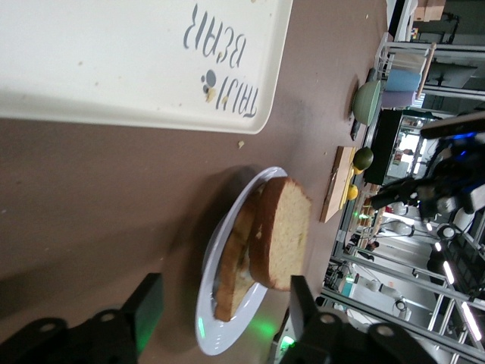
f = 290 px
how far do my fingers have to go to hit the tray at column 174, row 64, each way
left 3.7cm, up 14.0cm and forward 4.4cm
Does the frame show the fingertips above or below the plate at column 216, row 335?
above
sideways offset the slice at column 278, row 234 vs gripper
right 4.1cm
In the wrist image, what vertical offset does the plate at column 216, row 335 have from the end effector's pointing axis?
down 10.9cm
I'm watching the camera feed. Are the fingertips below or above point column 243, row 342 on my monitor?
above
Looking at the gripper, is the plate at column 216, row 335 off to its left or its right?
left
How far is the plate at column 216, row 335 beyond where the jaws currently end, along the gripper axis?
~13.6cm
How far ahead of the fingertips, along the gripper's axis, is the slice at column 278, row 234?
~10.8cm
